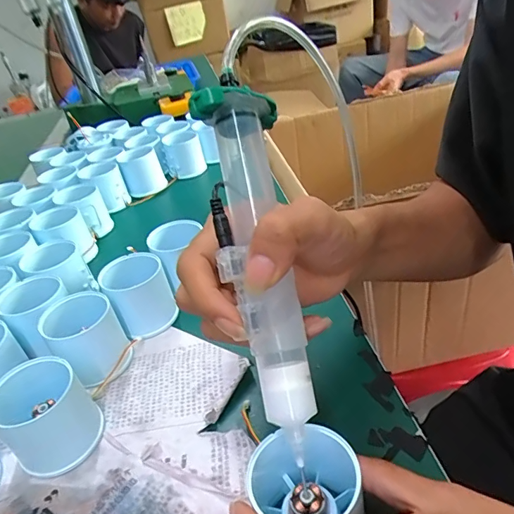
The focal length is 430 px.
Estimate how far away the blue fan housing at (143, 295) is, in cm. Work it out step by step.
Opposite edges: (121, 256), (160, 333)
Real size ≈ 7.2 cm
Apparent size = sqrt((160 - 121)^2 + (333 - 256)^2) = 86 px
Distance from the camera = focal length * real size / apparent size = 430 * 7.2 / 86 = 36.0 cm
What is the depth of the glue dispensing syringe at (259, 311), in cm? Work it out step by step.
Opposite edges: (230, 84), (305, 485)
Real size ≈ 20.4 cm
Apparent size = sqrt((305 - 230)^2 + (485 - 84)^2) = 408 px
Distance from the camera = focal length * real size / apparent size = 430 * 20.4 / 408 = 21.5 cm
